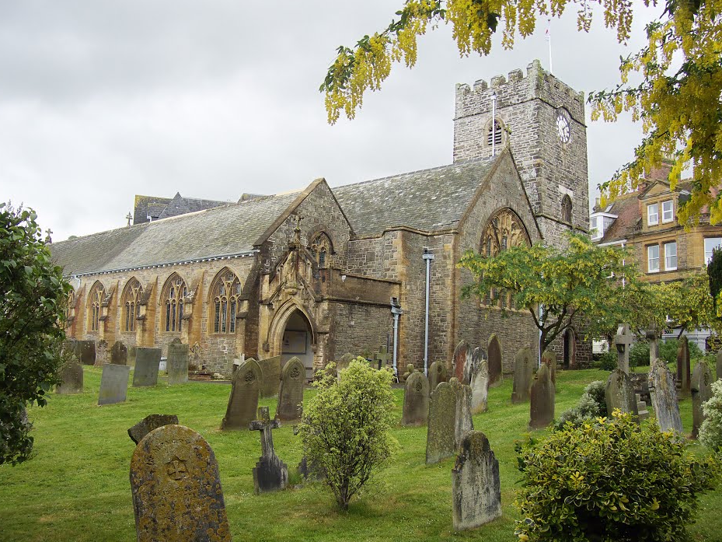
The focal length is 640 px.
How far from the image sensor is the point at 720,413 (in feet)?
29.8

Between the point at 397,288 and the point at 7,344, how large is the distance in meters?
19.3

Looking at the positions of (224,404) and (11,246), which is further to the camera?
(224,404)

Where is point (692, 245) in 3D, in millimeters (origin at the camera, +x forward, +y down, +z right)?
(33508, -1320, 17110)

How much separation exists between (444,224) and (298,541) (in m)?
19.9

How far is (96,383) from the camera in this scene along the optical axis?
2088 centimetres

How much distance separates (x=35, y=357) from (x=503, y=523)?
17.5 ft

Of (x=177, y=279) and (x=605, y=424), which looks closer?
(x=605, y=424)

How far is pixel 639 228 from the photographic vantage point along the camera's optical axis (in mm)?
37229

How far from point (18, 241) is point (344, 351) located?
1675 cm

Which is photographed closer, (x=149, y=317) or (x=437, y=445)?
(x=437, y=445)

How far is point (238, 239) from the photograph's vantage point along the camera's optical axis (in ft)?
90.9

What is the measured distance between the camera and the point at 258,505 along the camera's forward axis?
326 inches

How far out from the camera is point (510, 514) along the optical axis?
7618 mm

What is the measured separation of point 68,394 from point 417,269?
43.6 ft

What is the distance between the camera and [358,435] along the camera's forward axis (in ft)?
25.4

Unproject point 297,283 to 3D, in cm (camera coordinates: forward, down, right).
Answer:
(2231, 43, -222)

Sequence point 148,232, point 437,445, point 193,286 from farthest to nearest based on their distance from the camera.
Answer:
1. point 148,232
2. point 193,286
3. point 437,445

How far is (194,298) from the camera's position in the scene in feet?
92.2

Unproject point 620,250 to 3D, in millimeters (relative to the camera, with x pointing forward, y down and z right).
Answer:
(21145, -682, 8480)

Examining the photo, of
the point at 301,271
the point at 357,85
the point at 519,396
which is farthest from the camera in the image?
the point at 301,271

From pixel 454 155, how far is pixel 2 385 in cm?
3548

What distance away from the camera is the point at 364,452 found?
310 inches
